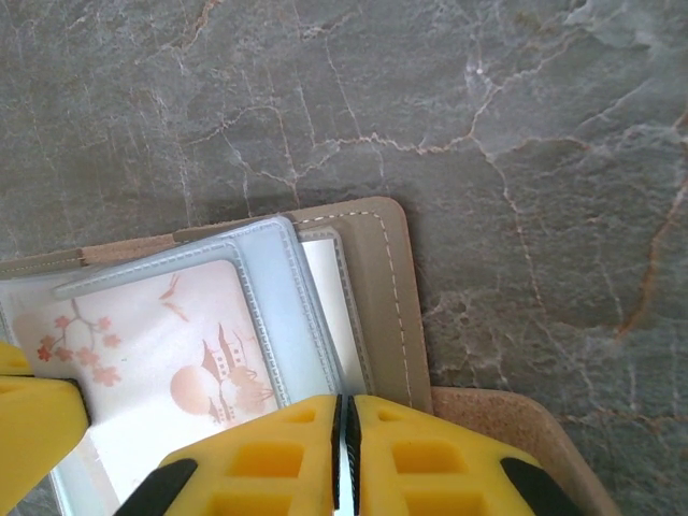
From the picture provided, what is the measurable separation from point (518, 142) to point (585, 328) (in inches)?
1.37

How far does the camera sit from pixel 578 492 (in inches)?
2.99

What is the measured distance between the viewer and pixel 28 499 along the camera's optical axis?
190 millimetres

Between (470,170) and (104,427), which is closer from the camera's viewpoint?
(470,170)

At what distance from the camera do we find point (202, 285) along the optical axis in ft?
0.32

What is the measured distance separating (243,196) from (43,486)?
0.570 ft

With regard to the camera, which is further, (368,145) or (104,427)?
(104,427)

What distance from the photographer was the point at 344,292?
0.284 ft

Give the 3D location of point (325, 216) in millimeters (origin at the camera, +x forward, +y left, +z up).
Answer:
(89, 5, 8)

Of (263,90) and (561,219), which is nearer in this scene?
(561,219)

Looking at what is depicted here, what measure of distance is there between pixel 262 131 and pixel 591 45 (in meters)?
0.07

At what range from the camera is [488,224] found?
7.8cm

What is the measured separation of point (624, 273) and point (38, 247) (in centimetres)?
17.8

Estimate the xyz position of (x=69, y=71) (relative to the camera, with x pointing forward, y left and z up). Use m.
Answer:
(0.126, 0.085, 0.056)

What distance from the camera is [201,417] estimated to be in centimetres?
10.4

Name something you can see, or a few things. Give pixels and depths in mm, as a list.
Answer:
- blossom card (172, 355): 101 mm

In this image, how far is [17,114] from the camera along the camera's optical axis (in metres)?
0.14

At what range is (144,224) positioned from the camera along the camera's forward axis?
12.2cm
